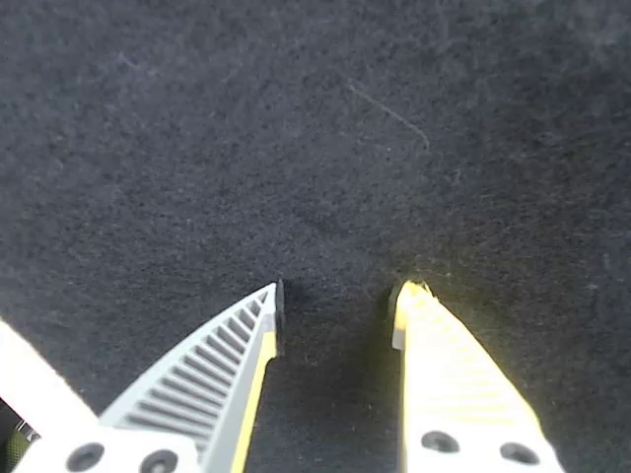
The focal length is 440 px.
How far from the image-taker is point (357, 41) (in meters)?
0.129

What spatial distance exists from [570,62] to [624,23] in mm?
16

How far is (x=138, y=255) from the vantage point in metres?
0.162

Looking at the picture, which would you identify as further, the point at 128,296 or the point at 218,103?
the point at 128,296

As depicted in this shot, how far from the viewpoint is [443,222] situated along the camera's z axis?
0.146 metres

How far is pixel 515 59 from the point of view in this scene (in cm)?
12.7

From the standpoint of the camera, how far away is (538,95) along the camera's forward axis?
130 mm

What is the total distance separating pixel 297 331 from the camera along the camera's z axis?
0.546ft

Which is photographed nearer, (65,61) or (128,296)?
(65,61)

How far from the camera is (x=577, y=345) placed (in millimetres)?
158

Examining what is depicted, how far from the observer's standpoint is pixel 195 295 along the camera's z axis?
0.544 ft

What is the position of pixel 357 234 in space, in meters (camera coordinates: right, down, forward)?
(0.014, -0.001, 0.151)

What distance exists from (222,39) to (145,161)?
47mm

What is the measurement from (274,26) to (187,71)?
3.0 centimetres

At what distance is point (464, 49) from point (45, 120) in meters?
0.133

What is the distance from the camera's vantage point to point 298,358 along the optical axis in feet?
0.560

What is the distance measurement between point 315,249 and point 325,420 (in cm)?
7.4

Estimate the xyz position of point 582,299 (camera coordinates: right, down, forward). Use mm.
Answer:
(90, 21, 151)

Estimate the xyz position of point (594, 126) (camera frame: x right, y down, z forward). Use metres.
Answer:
(0.082, -0.033, 0.132)

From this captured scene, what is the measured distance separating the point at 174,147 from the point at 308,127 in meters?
0.045
